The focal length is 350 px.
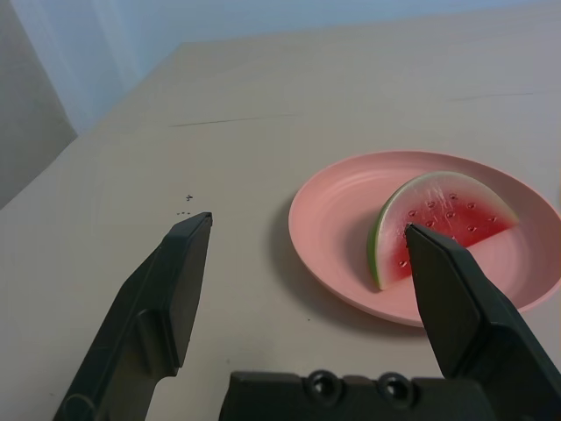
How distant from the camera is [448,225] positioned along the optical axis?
240 millimetres
